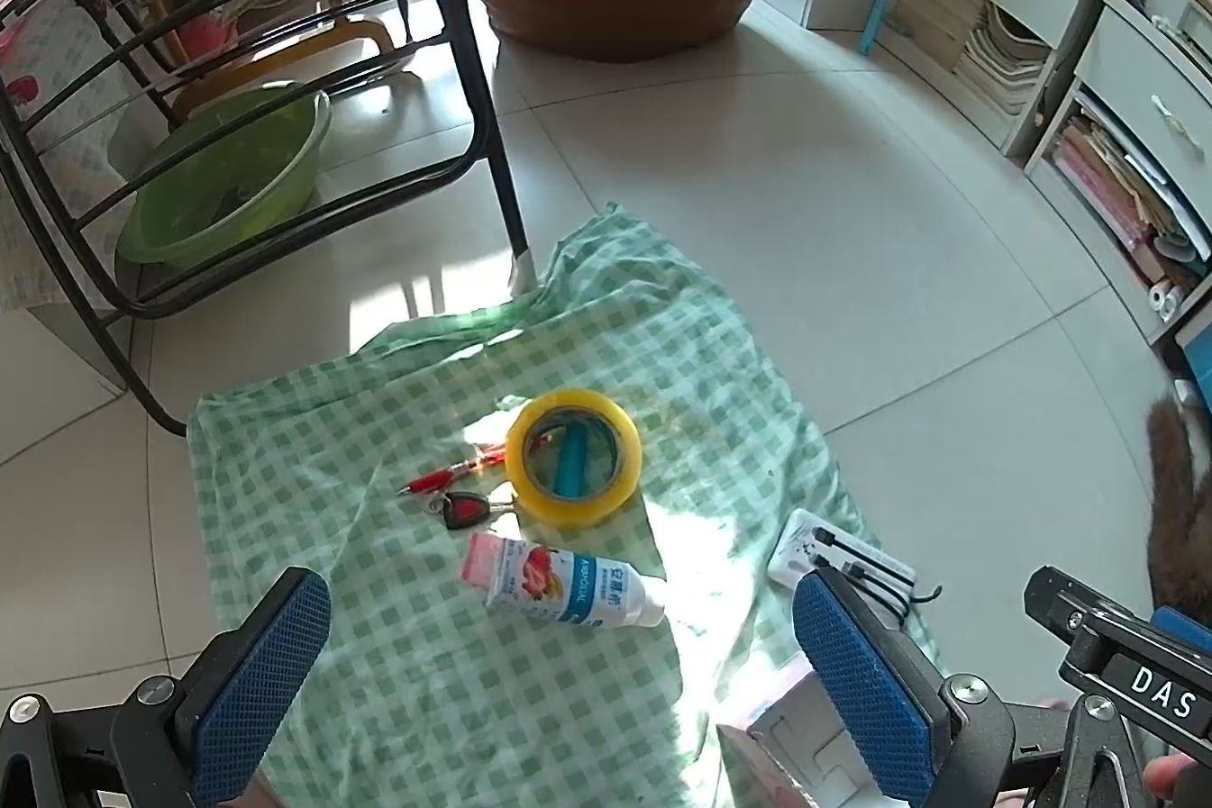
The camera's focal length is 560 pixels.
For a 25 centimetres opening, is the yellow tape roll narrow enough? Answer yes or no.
Yes
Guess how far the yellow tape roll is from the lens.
42.7 centimetres
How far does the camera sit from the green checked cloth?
36.8 centimetres
